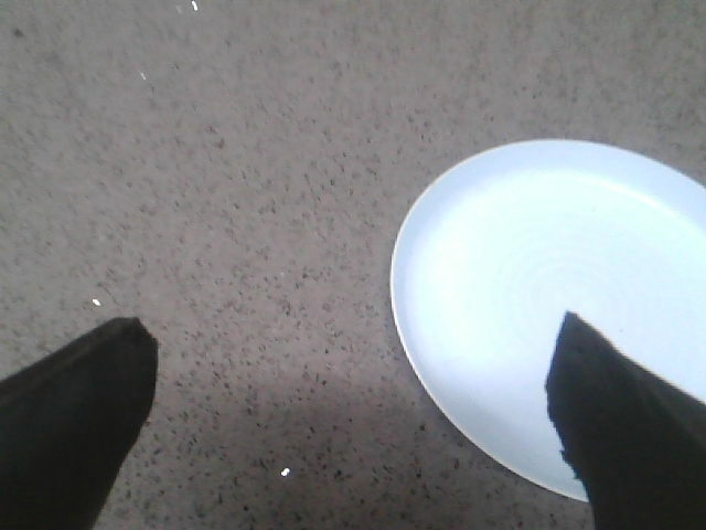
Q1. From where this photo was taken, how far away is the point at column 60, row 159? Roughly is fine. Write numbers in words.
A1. Thirty-two centimetres.

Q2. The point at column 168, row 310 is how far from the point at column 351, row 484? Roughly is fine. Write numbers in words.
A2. Twelve centimetres.

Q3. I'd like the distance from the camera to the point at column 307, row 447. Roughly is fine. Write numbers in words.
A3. Twenty-three centimetres.

